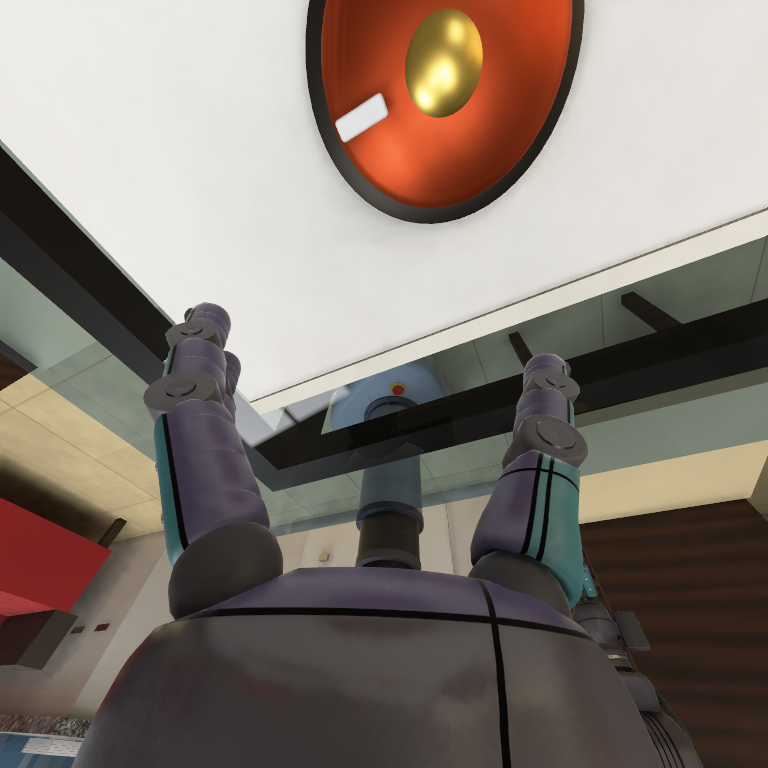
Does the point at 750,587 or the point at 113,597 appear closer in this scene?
the point at 750,587

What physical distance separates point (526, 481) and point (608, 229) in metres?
0.194

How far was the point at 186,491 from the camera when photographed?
0.134ft

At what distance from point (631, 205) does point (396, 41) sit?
146mm

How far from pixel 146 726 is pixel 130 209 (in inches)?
9.74

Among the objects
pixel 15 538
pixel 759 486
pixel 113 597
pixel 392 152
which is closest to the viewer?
pixel 392 152

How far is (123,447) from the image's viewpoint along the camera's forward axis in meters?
1.556

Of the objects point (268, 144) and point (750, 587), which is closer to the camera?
point (268, 144)

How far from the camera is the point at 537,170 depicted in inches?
6.43

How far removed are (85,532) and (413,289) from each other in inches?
122.61

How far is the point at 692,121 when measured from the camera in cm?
14.8

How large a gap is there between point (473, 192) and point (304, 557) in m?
1.932

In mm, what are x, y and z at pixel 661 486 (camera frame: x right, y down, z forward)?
(694, 256, 772)

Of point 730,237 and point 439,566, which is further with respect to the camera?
point 439,566

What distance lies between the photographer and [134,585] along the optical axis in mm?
1817

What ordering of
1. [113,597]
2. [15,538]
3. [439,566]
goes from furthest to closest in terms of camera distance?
[113,597] > [15,538] > [439,566]

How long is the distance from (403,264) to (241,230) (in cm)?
10.2

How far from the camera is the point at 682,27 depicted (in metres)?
0.130

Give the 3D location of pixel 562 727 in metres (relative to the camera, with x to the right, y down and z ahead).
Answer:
(0.015, 0.028, 0.025)

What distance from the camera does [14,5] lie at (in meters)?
0.137

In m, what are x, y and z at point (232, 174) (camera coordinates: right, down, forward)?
(-0.084, -0.116, 0.172)

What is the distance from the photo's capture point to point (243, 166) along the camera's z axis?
0.554 ft

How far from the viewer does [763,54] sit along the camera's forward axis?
0.134 m
